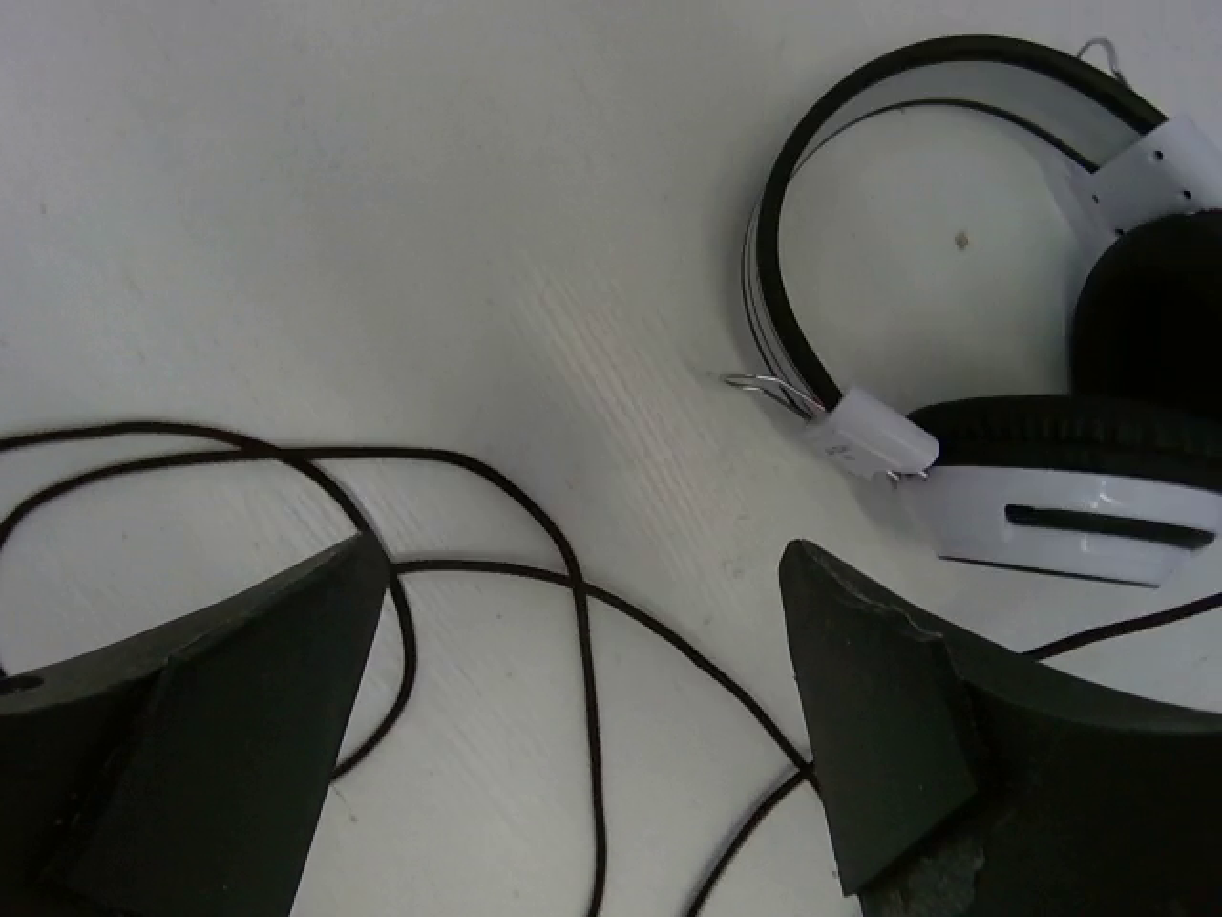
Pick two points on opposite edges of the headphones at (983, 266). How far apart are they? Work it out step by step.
Real span ≈ 17.9 cm
Edges: (968, 560), (996, 37)
Span in the image = √((996 − 968)² + (560 − 37)²) = 524 px
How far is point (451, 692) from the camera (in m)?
0.291
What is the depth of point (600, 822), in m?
0.303
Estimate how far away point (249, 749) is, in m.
0.096
